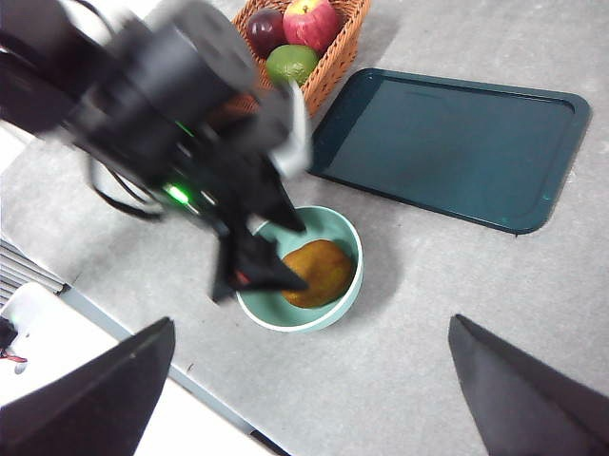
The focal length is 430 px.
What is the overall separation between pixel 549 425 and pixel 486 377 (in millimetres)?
21

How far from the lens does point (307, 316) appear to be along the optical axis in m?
0.397

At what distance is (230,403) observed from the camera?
0.390 metres

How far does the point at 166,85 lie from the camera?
219mm

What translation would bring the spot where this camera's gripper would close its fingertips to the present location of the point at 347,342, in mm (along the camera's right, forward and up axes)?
(31, 258, -73)

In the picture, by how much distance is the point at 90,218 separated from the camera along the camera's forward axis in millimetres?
588

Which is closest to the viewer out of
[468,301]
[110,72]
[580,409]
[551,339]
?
[580,409]

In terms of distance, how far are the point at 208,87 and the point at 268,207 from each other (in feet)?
0.332

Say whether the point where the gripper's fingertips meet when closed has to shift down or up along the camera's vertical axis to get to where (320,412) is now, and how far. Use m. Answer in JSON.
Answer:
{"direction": "down", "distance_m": 0.126}

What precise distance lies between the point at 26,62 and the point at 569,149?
0.420 meters

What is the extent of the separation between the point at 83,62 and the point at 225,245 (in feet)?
0.454

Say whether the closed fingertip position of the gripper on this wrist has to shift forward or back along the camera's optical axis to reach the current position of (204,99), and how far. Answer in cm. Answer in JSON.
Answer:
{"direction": "forward", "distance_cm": 10.3}

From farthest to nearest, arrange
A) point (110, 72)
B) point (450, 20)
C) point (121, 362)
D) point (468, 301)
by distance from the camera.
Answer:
point (450, 20), point (468, 301), point (110, 72), point (121, 362)

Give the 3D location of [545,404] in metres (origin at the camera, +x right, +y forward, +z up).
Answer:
(0.043, 0.079, -0.033)

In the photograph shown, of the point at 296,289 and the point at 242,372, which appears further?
the point at 242,372

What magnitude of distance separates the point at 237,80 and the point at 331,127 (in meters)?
0.296

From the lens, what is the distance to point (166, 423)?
403mm

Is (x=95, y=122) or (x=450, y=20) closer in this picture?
(x=95, y=122)

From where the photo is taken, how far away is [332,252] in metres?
0.386

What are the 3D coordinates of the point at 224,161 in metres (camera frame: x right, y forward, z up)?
(-0.054, 0.265, 0.040)

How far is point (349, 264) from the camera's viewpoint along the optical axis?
38.9 centimetres

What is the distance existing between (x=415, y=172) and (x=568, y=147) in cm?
13.8

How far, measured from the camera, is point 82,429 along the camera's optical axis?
81 mm

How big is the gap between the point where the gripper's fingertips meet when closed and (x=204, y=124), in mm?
166

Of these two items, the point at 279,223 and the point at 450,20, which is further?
the point at 450,20

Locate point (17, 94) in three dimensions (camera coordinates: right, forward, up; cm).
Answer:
(-15.5, 22.7, 7.0)

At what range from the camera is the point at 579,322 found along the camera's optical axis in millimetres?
328
